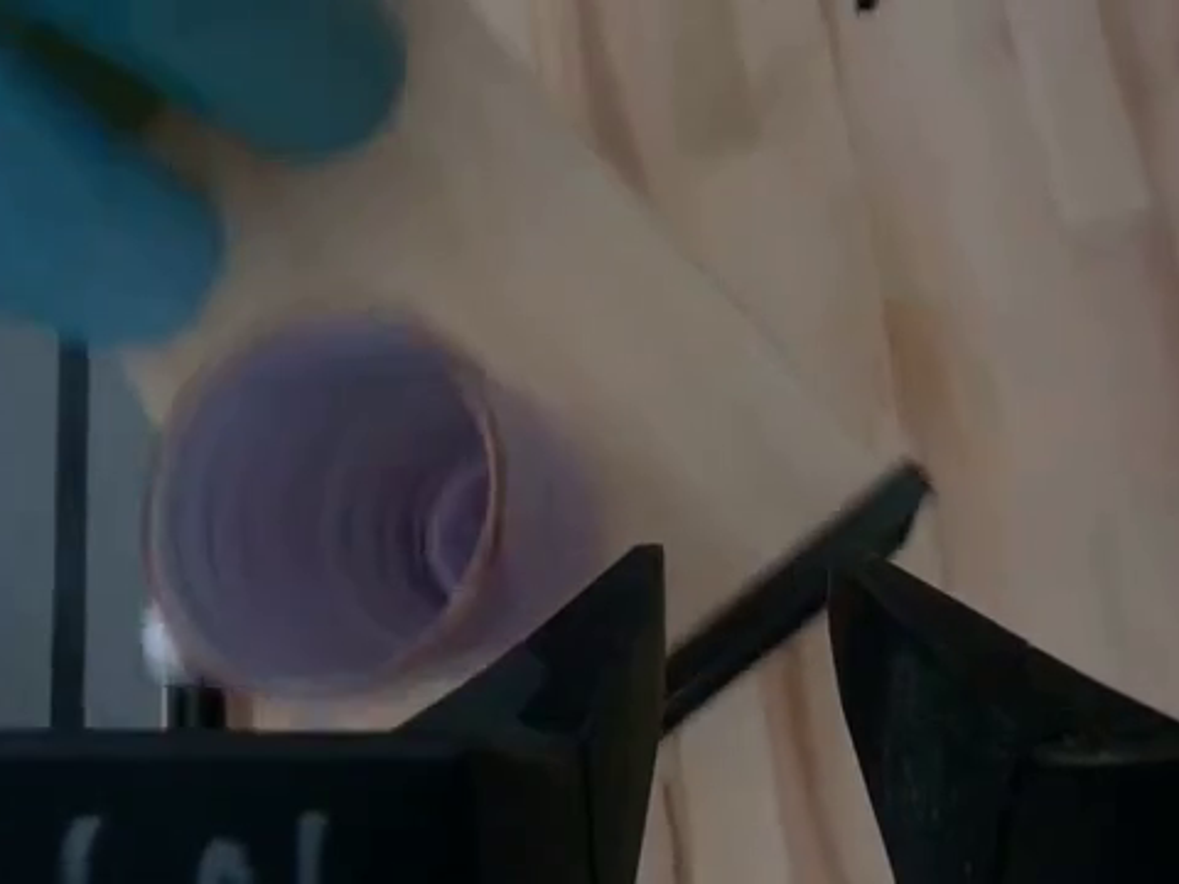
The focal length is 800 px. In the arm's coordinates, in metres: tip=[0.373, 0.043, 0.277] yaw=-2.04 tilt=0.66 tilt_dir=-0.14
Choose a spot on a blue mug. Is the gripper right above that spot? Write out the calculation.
Blue mug: pixel (57, 234)
Where the gripper would land: (856, 645)
Offset right in the picture ≈ -0.226 m
Offset up in the picture ≈ 0.119 m
Picture right, in the arm's axes = (cos(yaw), sin(yaw)) = (cos(-2.04), sin(-2.04)) = (-0.452, -0.892)
Picture up, in the arm's axes = (-sin(yaw), cos(yaw)) = (0.892, -0.452)
Move = offset right × picture right + offset up × picture up = -0.226 × (-0.452, -0.892) + 0.119 × (0.892, -0.452) = (0.208, 0.148) m
Goal = tip + move = (0.373, 0.043) + (0.208, 0.148) = (0.581, 0.191) m
Distance to move = √(0.208² + 0.148²) = 0.255 m
Lined up (within 0.02 m)? 0.255 ≥ 0.02, so no
